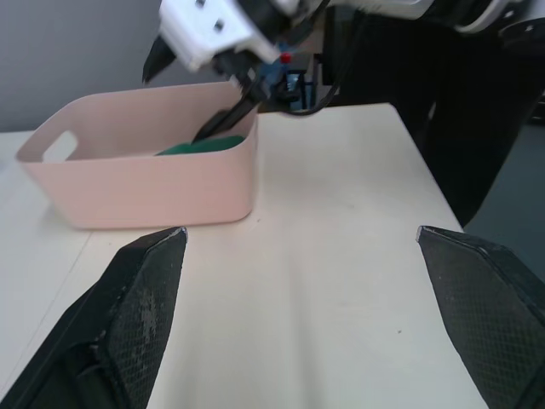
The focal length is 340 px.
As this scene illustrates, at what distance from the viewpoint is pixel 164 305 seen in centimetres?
8.0

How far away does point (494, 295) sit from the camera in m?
0.07

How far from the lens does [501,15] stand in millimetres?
277

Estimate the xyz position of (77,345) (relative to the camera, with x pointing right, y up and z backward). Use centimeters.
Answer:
(-3.2, -2.3, -5.4)

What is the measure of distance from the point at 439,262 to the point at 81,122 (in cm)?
46.4

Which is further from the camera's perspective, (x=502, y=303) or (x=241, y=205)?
(x=241, y=205)

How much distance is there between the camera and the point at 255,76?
23.2 cm

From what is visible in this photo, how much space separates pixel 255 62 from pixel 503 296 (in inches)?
8.24

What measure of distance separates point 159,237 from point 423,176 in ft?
1.25

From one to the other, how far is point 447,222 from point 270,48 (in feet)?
0.81

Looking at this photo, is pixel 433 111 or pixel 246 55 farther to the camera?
pixel 433 111

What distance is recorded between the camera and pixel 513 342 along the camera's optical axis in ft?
0.20

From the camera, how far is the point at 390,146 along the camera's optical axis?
46.0 cm

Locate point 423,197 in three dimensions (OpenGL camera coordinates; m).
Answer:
(0.168, 0.007, -0.374)

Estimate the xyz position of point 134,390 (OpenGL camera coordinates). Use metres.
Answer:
(-0.027, -0.036, -0.063)

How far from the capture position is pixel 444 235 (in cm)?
8.8

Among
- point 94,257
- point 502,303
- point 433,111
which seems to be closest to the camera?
point 502,303

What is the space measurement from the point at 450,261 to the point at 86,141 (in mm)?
469

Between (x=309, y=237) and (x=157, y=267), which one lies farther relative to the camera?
(x=309, y=237)

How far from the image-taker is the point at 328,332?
264 mm

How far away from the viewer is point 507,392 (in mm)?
64

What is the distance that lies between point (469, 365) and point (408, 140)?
43.3cm

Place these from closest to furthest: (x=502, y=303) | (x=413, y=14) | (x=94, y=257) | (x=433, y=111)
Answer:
(x=502, y=303) < (x=413, y=14) < (x=94, y=257) < (x=433, y=111)
